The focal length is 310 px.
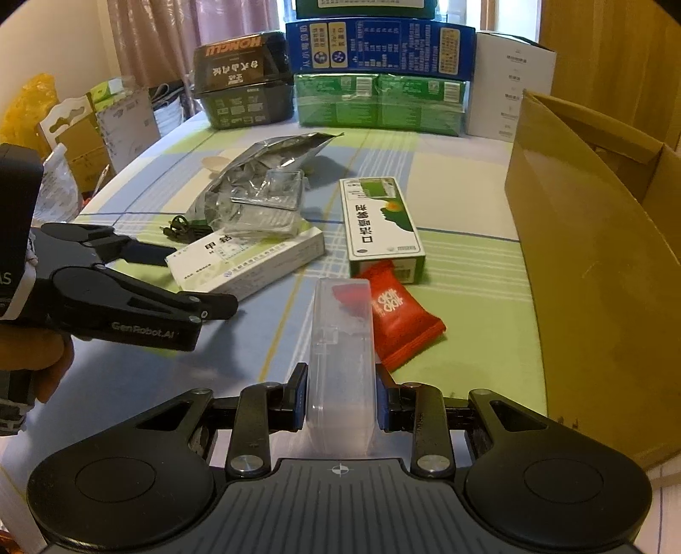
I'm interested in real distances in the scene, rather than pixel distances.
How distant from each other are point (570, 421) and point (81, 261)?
29.4cm

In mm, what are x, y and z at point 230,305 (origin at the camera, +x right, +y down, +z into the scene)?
(-74, 8, 211)

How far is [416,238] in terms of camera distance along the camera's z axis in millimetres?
233

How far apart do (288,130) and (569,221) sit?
1.484 feet

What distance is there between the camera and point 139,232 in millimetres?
320

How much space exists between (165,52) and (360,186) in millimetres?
1745

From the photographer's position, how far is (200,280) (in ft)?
0.730

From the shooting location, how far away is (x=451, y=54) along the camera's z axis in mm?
338

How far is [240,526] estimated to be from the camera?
40mm

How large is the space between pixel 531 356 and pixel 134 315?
0.244m

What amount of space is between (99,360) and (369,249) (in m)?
0.237

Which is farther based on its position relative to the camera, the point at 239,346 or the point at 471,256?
the point at 471,256

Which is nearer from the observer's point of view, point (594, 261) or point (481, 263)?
point (594, 261)

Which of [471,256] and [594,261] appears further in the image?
[471,256]

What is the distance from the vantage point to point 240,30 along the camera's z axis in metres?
1.065

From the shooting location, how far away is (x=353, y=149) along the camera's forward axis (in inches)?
16.15

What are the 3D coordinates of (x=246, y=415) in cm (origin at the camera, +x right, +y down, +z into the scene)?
(-2.4, 3.1, 7.6)

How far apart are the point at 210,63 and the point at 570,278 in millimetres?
574

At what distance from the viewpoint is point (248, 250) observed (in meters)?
0.244

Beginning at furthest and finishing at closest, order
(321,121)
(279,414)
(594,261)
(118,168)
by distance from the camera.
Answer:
(118,168), (321,121), (594,261), (279,414)

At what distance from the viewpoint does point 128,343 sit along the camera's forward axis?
0.133m

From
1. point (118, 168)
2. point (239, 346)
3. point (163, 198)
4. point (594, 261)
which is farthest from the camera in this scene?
point (118, 168)

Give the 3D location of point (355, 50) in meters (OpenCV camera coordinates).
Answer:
(0.025, -0.358, 0.368)
